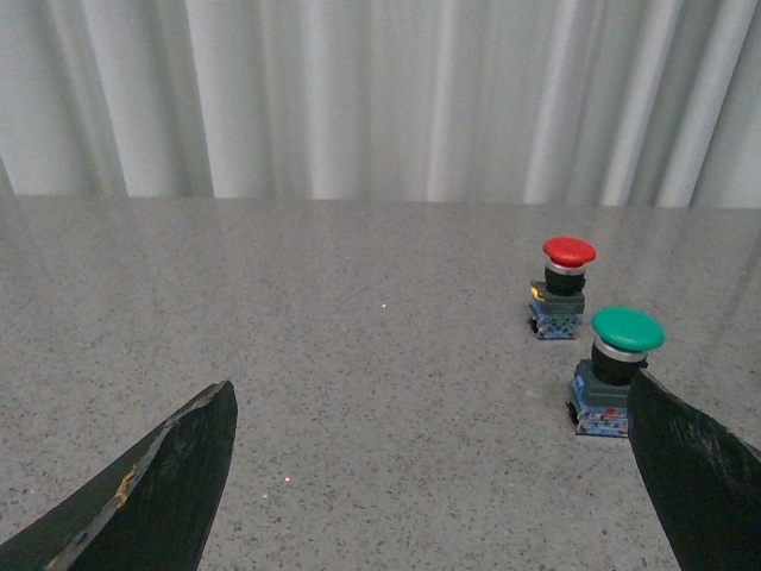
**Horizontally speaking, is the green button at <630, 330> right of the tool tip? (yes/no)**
yes

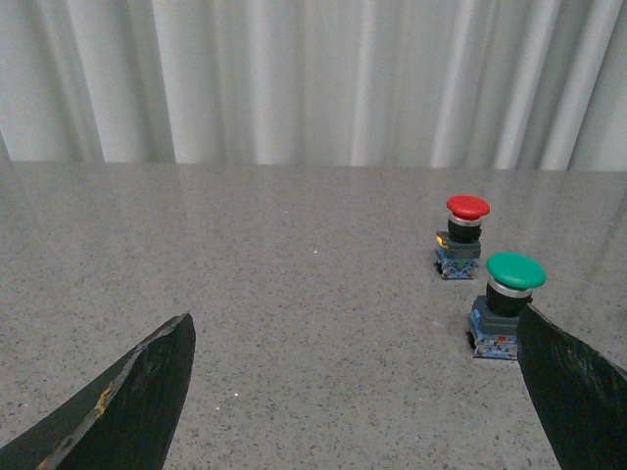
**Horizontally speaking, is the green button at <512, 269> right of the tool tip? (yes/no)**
yes

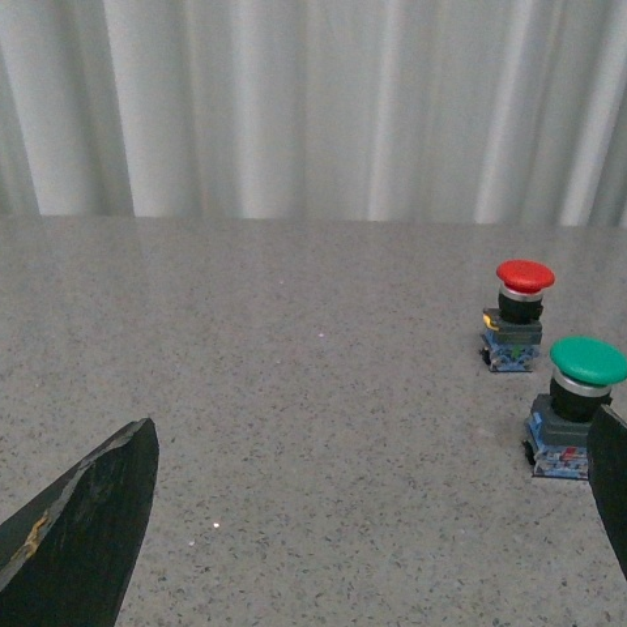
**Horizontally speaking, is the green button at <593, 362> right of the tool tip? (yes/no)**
yes

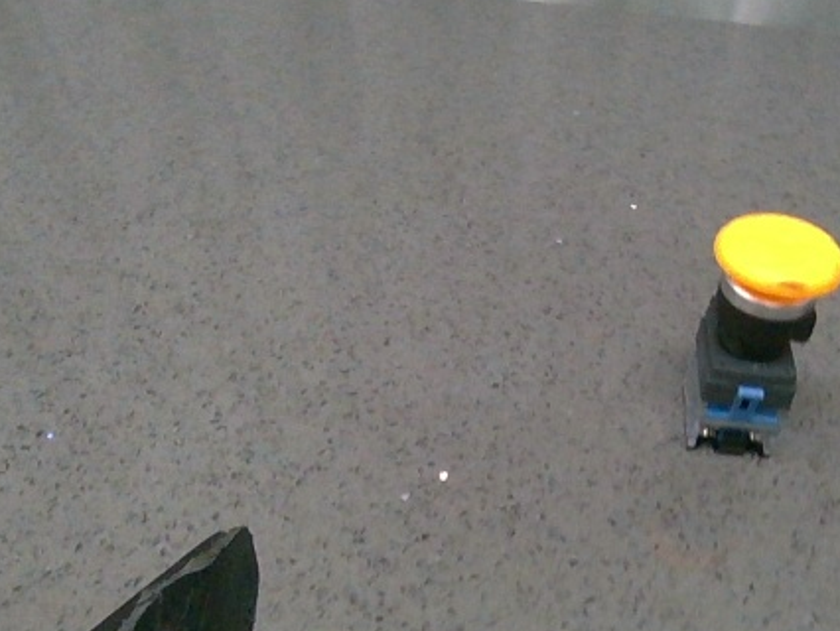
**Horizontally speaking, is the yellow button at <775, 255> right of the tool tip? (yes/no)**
yes

